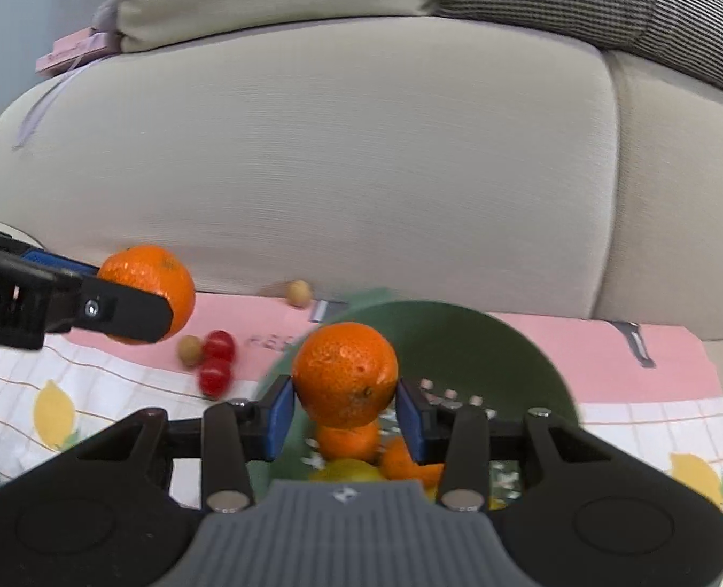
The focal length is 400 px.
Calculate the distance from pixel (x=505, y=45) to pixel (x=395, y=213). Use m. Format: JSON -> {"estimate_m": 0.205}
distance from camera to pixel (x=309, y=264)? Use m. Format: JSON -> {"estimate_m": 0.404}
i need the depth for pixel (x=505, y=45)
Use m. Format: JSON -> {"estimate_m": 0.318}
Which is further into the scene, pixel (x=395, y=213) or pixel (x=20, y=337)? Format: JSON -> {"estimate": "pixel (x=395, y=213)"}
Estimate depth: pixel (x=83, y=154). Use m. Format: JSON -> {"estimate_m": 0.402}
